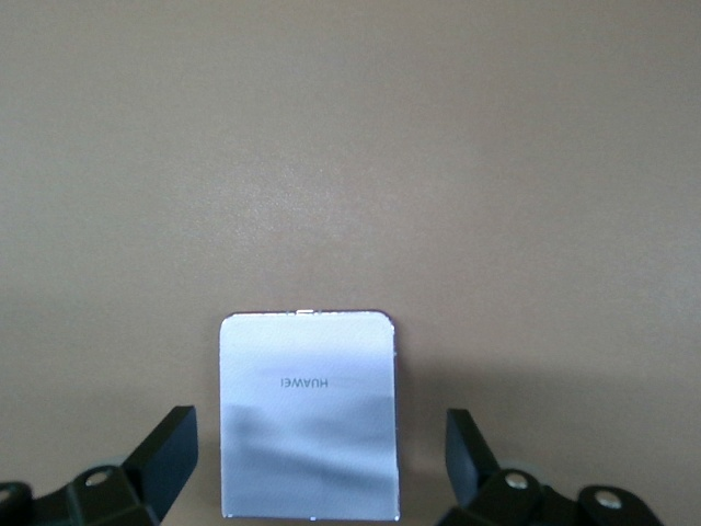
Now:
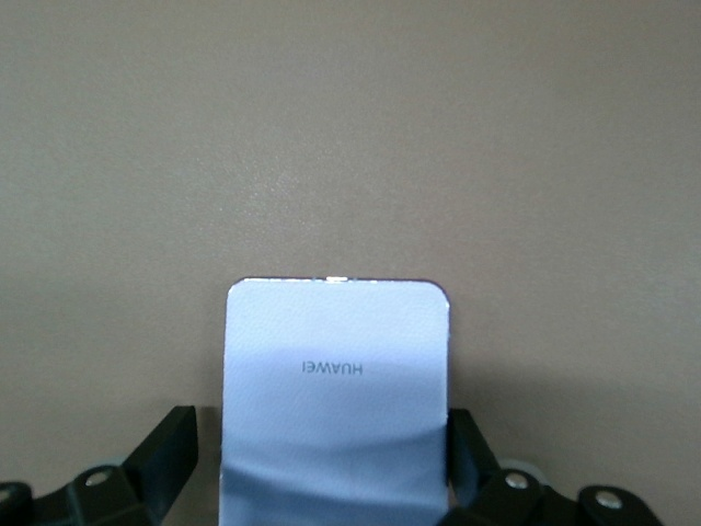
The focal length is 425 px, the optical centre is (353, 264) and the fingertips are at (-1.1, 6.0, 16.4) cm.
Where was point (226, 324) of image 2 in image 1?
[220, 351]
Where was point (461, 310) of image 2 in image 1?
[410, 330]
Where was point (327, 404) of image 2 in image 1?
[301, 411]
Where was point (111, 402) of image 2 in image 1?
[117, 399]
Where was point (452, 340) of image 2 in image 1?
[400, 356]
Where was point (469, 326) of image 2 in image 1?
[417, 342]
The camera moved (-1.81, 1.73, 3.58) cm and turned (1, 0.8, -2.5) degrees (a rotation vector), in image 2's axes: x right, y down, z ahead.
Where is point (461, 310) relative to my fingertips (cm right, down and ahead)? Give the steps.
Match in image 1: (410, 330)
Lens distortion: small
With the camera's turn undone = (410, 330) rotated by (-1, -0.8, 2.5) degrees = (401, 340)
Disparity in x = 401 - 461 = -60 px
Pixels from centre = 401 - 353 = 48 px
Depth = (focal length · move right - pixels from centre · move ahead) / disparity = (425 · (-1.81) - 48 · 3.58) / (-60) = (-769.25 - 171.84) / (-60) = -941.09 / (-60) = 15.7 cm
Right of the camera = (x - centre x) · depth / focal length = (461 - 353) · 15.7 / 425 = 4.0 cm
Down from the camera = (y - centre y) · depth / focal length = (310 - 264) · 15.7 / 425 = 1.7 cm
From the fingertips = (right, down, depth) - fingertips = (4.0, 1.7, 15.7) - (-1.1, 6.0, 16.4) = (5.1, -4.3, -0.7) cm
Would closing now pinch that exact spot? no
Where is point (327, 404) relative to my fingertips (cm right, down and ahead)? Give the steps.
Match in image 1: (301, 411)
Lens distortion: small
With the camera's turn undone = (301, 411) rotated by (-1, -0.8, 2.5) degrees = (288, 417)
Disparity in x = 288 - 327 = -39 px
Pixels from centre = 288 - 353 = -65 px
Depth = (focal length · move right - pixels from centre · move ahead) / disparity = (425 · (-1.81) - (-65) · 3.58) / (-39) = (-769.25 - (-232.7)) / (-39) = -536.55 / (-39) = 13.8 cm
Right of the camera = (x - centre x) · depth / focal length = (327 - 353) · 13.8 / 425 = -0.8 cm
Down from the camera = (y - centre y) · depth / focal length = (404 - 264) · 13.8 / 425 = 4.5 cm
From the fingertips = (right, down, depth) - fingertips = (-0.8, 4.5, 13.8) - (-1.1, 6.0, 16.4) = (0.3, -1.5, -2.6) cm
Would closing now pinch that exact spot? maybe
